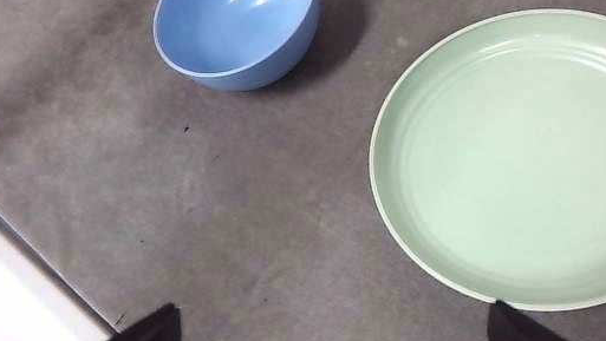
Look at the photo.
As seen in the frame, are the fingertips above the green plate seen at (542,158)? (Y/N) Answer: N.
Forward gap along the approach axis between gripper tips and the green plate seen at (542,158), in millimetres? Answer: Around 221 millimetres.
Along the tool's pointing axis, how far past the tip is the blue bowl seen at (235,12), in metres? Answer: Around 0.386 metres.
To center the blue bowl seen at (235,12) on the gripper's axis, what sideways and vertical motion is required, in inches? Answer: Left: 3.4 inches and up: 2.0 inches.
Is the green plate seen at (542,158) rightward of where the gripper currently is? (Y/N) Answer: Y.
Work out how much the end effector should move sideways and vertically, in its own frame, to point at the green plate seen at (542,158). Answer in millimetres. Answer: Right: 132 millimetres and down: 31 millimetres.
